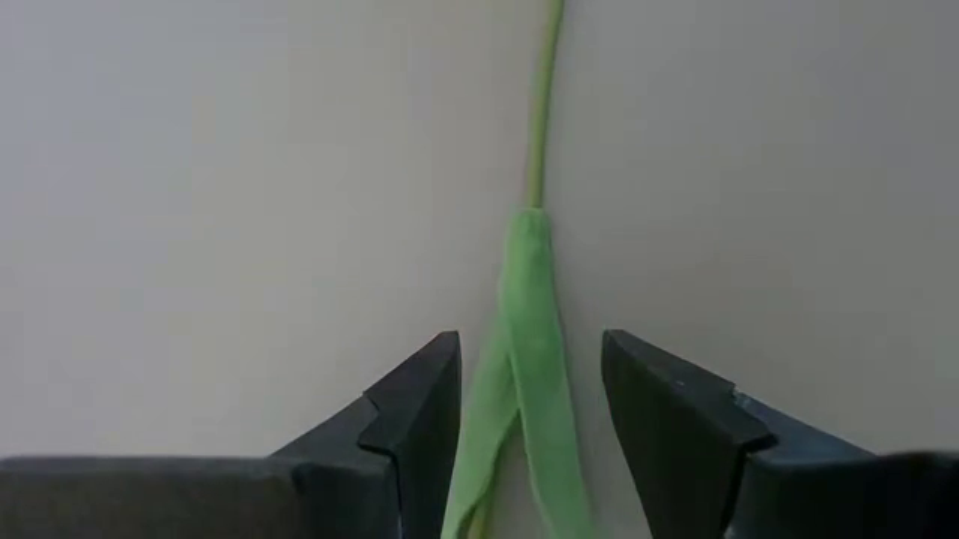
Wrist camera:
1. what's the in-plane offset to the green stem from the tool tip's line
It needs 0.4 inches to the right and 2.7 inches up.
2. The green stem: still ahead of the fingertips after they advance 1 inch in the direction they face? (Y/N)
Y
